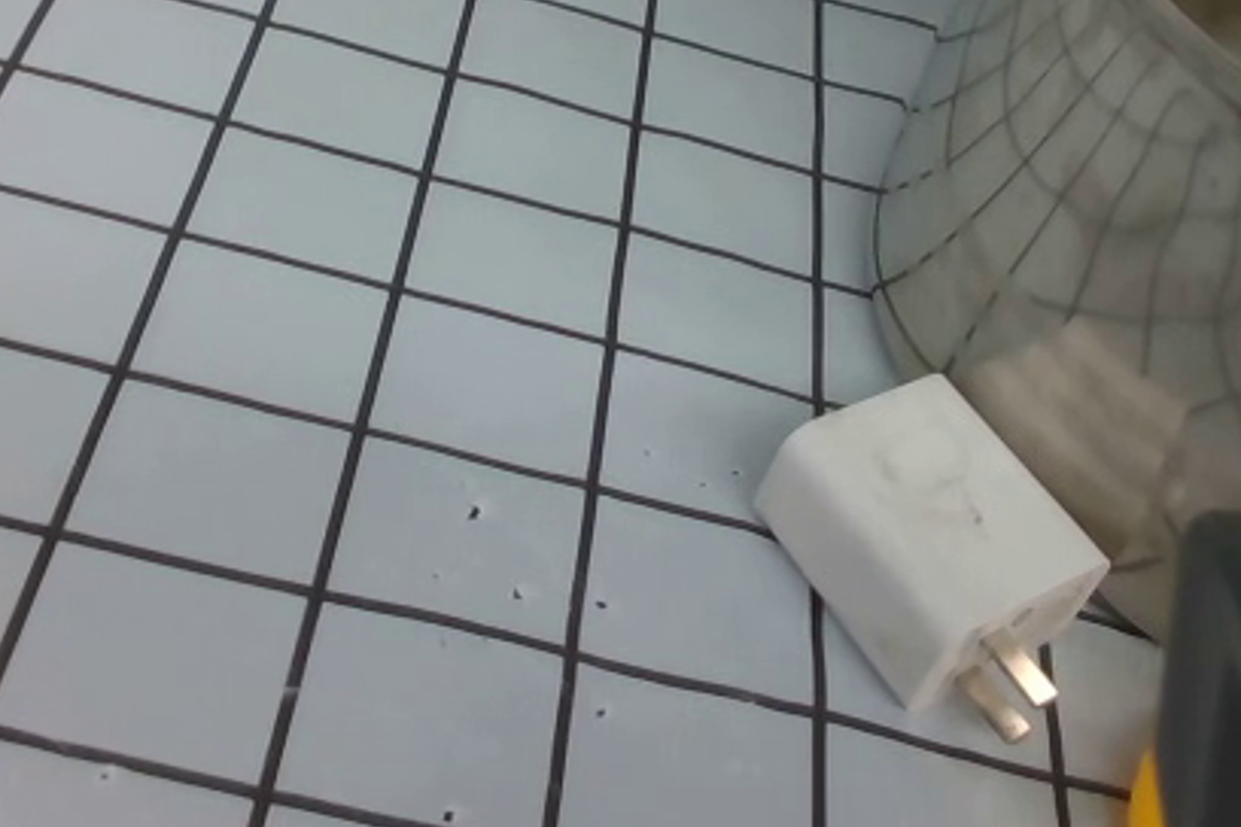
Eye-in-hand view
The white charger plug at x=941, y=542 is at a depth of 346 mm.
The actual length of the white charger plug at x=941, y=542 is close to 71 mm.
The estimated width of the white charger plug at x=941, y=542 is 48 mm.
